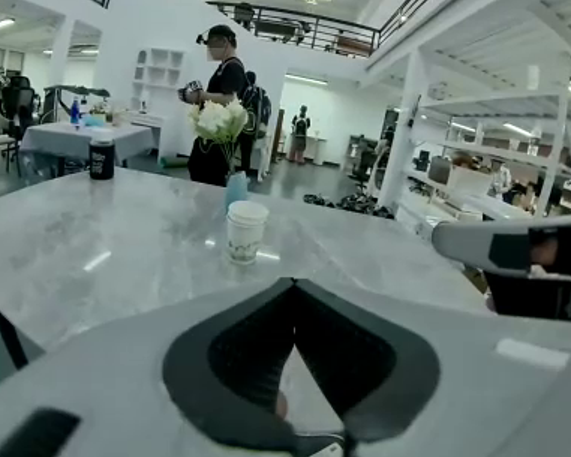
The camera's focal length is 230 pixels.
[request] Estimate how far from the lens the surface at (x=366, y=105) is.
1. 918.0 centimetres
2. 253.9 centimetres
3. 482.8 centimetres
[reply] 3
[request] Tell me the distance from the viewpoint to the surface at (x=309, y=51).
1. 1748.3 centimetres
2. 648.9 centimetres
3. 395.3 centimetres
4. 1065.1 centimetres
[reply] 3
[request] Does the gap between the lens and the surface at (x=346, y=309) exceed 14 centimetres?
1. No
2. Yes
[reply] 1
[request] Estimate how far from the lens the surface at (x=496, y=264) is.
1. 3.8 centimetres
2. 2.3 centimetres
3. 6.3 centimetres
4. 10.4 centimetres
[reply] 4
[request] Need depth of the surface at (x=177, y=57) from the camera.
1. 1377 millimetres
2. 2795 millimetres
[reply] 2
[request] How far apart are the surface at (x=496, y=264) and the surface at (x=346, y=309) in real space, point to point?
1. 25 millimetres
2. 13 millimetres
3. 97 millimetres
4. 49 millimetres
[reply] 3
